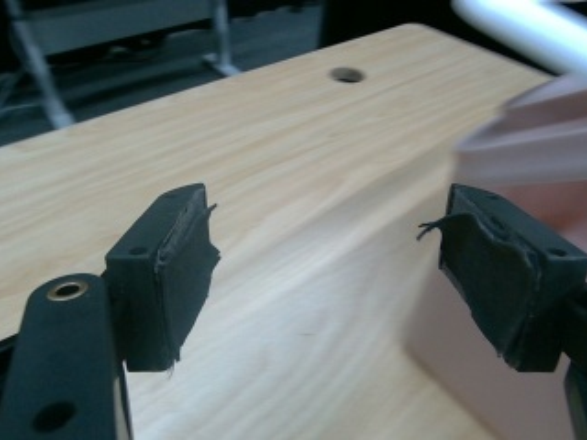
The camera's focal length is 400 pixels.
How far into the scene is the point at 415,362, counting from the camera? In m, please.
~0.262 m
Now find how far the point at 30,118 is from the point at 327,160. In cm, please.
~161.4 cm
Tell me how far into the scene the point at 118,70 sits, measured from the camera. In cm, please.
~181.1 cm
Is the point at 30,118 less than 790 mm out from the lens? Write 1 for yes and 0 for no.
0
